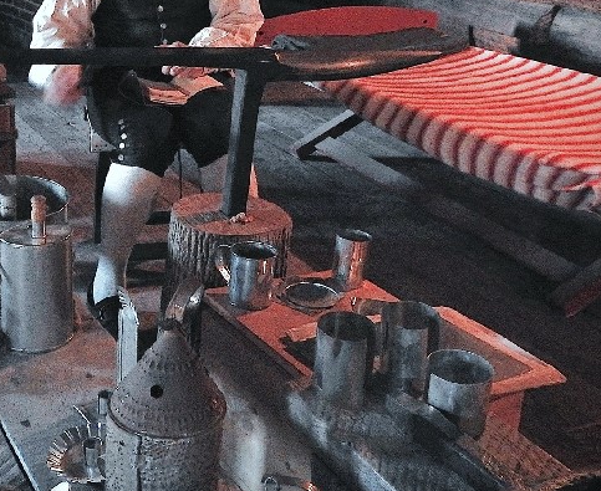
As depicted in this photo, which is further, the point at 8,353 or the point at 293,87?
the point at 293,87

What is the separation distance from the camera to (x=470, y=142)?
351cm

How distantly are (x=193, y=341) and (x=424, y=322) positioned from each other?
1.38 feet

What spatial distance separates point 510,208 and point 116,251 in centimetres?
226

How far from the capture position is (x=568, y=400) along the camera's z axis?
300cm

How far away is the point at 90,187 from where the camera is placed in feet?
14.2

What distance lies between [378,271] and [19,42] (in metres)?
4.27

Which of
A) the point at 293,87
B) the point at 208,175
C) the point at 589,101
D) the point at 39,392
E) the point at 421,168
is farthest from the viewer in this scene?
the point at 293,87

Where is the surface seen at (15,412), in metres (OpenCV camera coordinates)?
(-0.50, 0.30, 1.59)

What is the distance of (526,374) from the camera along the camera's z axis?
180 centimetres

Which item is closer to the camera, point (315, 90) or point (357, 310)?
point (357, 310)

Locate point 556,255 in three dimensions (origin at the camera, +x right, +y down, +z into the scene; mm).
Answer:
(1029, 34, 3812)

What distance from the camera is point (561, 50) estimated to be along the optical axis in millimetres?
4642

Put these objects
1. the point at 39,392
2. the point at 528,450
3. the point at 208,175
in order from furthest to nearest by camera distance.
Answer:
the point at 208,175 > the point at 39,392 > the point at 528,450

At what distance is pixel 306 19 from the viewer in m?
4.70

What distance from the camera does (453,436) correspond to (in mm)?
1396

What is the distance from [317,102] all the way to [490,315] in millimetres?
2674

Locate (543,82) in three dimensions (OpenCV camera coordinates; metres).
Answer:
(1.10, -0.75, 4.22)

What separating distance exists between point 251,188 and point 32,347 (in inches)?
50.6

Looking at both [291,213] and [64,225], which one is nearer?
[64,225]

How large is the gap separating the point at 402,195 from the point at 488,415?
3129 millimetres

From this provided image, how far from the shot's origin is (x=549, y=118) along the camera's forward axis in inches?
148

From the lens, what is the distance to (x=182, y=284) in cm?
159
